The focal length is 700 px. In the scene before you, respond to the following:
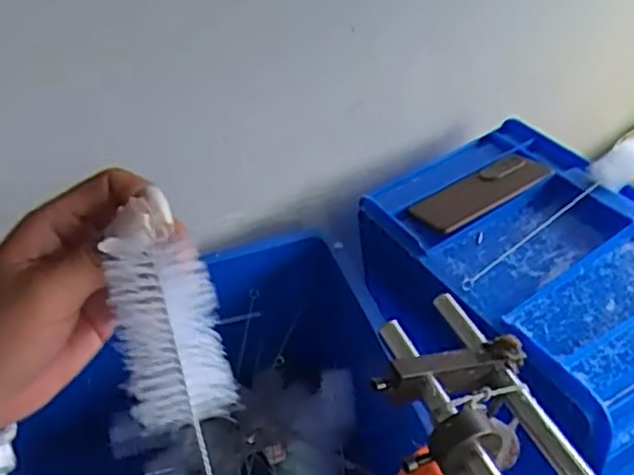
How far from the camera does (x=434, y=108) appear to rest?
97.3cm

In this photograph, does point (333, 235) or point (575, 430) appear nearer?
point (575, 430)

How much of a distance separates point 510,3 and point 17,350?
0.802m

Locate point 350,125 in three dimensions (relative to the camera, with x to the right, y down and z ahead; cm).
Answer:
(4.3, -14.4, 90.7)

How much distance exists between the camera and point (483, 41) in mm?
912

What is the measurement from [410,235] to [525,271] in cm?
14.0

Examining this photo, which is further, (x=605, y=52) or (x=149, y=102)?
(x=605, y=52)

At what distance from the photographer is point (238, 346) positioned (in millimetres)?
868

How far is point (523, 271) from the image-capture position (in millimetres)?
747

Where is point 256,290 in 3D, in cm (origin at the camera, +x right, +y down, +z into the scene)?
(-7.7, 6.7, 88.9)

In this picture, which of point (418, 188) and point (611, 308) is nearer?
point (611, 308)

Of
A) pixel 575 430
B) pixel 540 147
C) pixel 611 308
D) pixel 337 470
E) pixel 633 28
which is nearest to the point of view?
pixel 575 430

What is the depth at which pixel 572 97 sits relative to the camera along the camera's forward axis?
1.107 metres

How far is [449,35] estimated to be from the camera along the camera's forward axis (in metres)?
0.854

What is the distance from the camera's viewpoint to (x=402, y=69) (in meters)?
0.859

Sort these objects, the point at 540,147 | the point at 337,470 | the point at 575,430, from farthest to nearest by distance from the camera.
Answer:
the point at 540,147 > the point at 337,470 > the point at 575,430

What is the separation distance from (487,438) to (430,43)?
1.873ft

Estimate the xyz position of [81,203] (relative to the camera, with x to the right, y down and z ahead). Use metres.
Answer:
(-0.097, -0.014, 0.291)

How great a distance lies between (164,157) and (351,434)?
388 mm

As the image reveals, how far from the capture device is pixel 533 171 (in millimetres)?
853

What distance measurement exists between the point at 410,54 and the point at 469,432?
0.563 meters

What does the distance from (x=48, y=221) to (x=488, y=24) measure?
0.743 meters

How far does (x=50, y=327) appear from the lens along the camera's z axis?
269 mm
